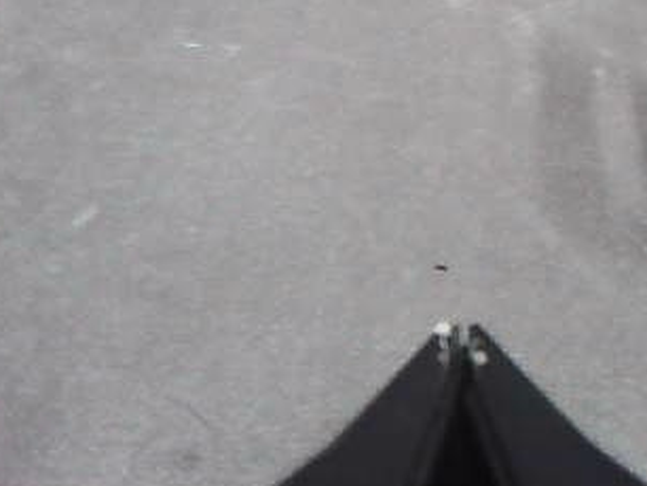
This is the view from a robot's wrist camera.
Quick sanity check: pixel (x=1, y=83) more than 20 centimetres out from the camera? Answer yes or no.
Answer:
yes
Ranking pixel (x=106, y=199) and pixel (x=421, y=436) by distance from the camera, which comes out farther?
Answer:
pixel (x=106, y=199)
depth from camera for pixel (x=409, y=85)
(in cm) Round it. Don't use digits.
Answer:
thirty-eight centimetres
which one is more distant pixel (x=250, y=459) or pixel (x=609, y=153)
Answer:
pixel (x=609, y=153)
i need the depth for pixel (x=206, y=480)
(in cm) Round it. Don't use digits.
Answer:
twenty-four centimetres
